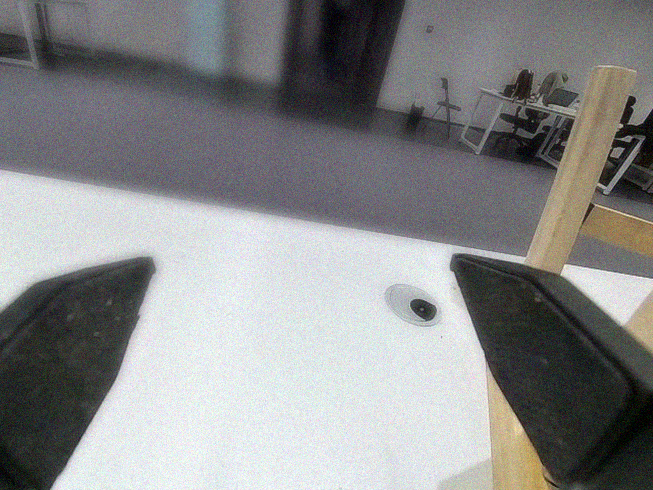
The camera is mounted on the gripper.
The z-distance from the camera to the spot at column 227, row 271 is 31.6 centimetres.
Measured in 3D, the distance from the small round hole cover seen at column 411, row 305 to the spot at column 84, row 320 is 30.0 centimetres.
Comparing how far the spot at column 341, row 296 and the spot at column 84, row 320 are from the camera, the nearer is the spot at column 84, row 320.
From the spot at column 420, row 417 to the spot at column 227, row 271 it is 21.7 centimetres.
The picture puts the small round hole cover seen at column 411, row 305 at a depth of 32.4 centimetres.
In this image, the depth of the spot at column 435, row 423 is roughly 22.7 centimetres.
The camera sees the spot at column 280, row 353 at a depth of 24.8 centimetres.
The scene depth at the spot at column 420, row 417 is 22.8 centimetres.
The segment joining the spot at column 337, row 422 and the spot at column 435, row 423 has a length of 7.4 centimetres.
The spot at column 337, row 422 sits 21.3 centimetres from the camera.
